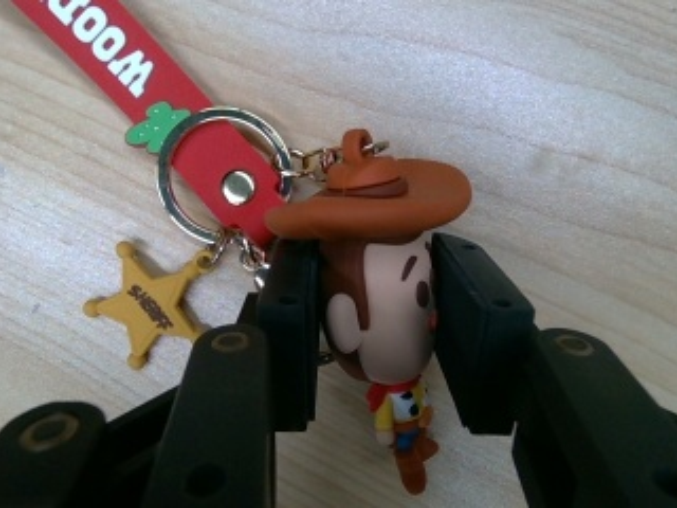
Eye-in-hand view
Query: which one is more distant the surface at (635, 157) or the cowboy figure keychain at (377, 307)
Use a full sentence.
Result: Out of the surface at (635, 157) and the cowboy figure keychain at (377, 307), the one further from the camera is the surface at (635, 157).
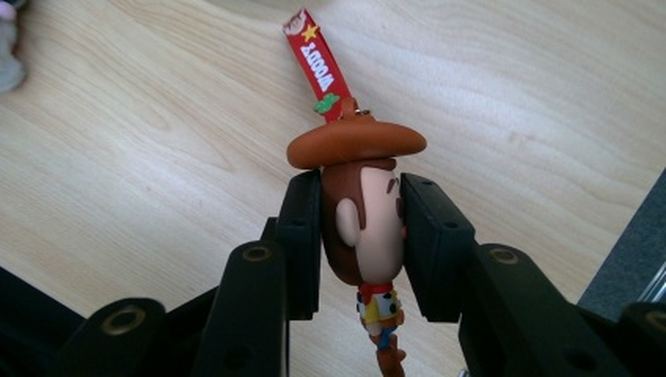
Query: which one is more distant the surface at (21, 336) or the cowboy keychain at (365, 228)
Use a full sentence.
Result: Out of the surface at (21, 336) and the cowboy keychain at (365, 228), the one further from the camera is the surface at (21, 336).
